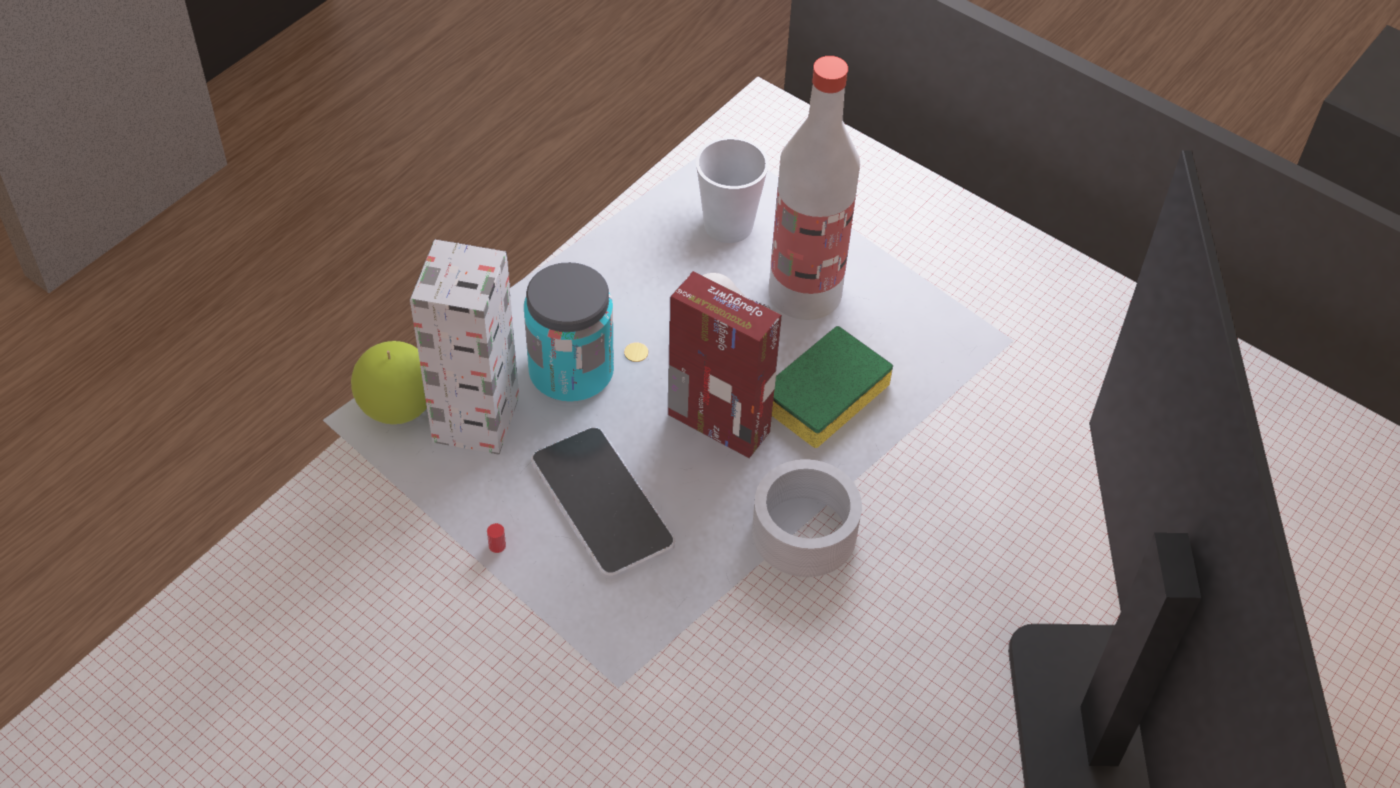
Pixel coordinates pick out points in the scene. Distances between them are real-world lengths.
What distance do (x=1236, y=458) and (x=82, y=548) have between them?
195.7cm

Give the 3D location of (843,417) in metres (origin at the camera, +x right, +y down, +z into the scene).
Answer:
(0.137, 0.022, 1.656)

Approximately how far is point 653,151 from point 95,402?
1.073 metres

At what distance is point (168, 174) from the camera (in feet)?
9.887

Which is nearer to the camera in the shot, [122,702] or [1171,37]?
[122,702]

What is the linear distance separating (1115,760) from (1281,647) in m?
0.391

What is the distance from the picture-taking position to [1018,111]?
1.854m

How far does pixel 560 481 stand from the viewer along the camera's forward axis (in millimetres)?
1612

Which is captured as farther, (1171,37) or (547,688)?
(1171,37)

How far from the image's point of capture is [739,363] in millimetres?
1545

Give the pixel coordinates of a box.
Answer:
[466,345]

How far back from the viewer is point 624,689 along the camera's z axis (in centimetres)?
149.0

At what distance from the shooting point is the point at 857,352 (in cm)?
168.8

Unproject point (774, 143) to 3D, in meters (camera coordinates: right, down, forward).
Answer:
(0.082, -0.276, 1.908)

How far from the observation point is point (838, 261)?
5.569 feet

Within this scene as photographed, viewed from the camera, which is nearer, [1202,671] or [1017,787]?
[1202,671]

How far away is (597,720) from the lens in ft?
4.827

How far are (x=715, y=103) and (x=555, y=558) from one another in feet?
6.038
